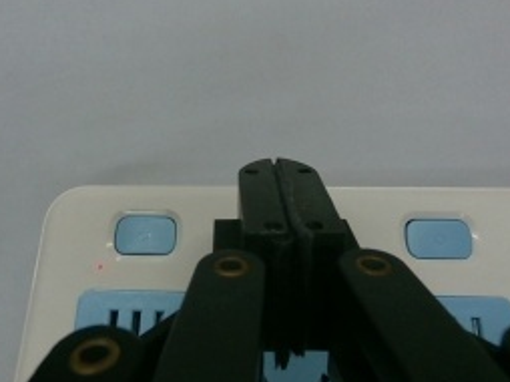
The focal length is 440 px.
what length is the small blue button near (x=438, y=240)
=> about 1.8 cm
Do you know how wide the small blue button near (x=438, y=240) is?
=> about 1.1 cm
